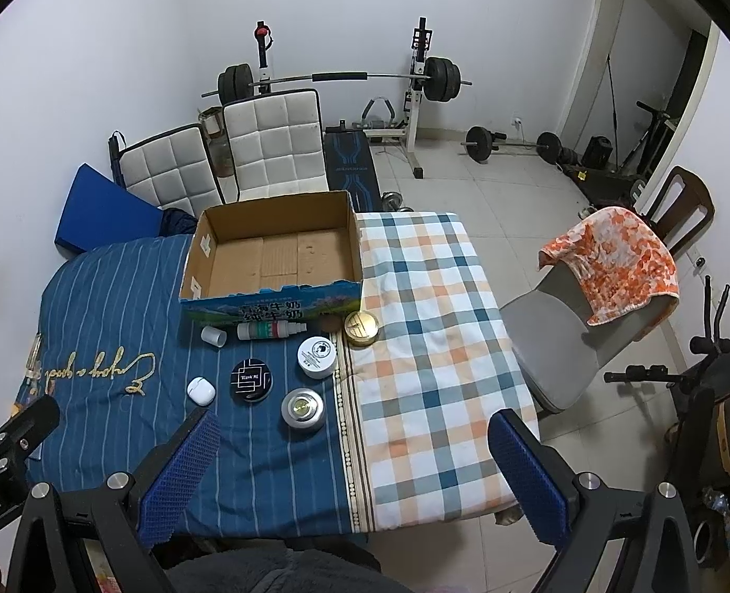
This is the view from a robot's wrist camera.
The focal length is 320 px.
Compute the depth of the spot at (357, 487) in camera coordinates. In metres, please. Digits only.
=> 0.44
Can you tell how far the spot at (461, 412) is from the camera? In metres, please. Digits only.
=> 0.52
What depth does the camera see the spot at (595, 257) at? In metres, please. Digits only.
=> 0.85
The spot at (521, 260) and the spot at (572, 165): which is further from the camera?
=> spot at (572, 165)
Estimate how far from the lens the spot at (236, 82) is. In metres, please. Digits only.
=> 1.47
